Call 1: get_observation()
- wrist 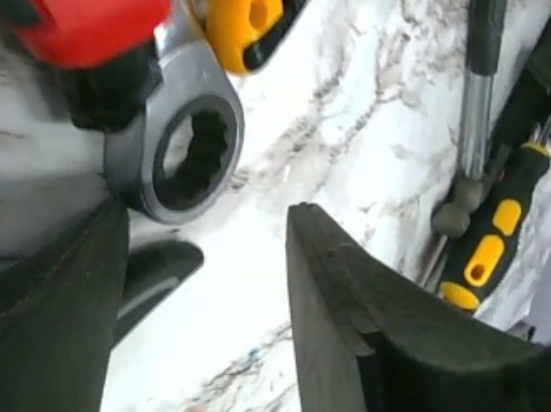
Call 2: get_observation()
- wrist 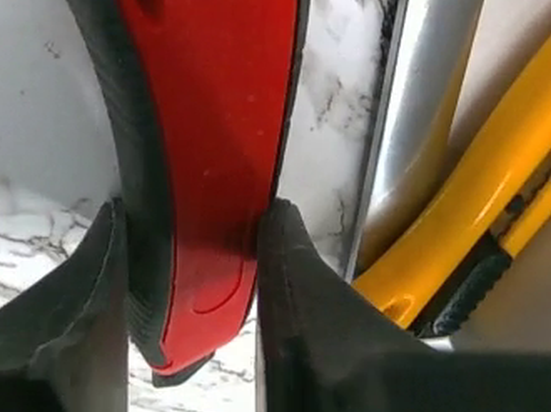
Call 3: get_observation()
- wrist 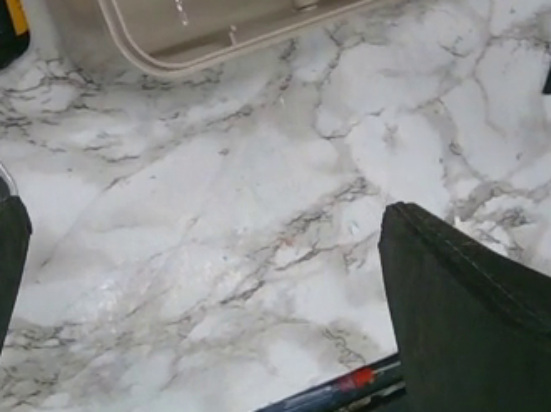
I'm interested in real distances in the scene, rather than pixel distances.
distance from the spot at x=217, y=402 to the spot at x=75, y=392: 82 millimetres
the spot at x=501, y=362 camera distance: 89 millimetres
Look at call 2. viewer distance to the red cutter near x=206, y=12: 91 millimetres
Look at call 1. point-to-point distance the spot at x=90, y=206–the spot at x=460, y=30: 210 millimetres
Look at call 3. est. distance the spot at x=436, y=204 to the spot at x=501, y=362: 384 millimetres
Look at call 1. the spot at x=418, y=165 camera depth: 309 millimetres
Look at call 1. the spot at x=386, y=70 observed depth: 244 millimetres
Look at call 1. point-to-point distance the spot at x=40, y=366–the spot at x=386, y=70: 186 millimetres
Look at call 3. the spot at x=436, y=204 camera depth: 464 millimetres
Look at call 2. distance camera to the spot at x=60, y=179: 138 millimetres
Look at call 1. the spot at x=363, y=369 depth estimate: 72 millimetres
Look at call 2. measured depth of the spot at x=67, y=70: 120 millimetres
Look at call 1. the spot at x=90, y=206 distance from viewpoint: 145 millimetres
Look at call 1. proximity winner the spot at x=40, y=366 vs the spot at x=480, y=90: The spot at x=40, y=366
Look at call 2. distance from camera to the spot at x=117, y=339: 90 millimetres
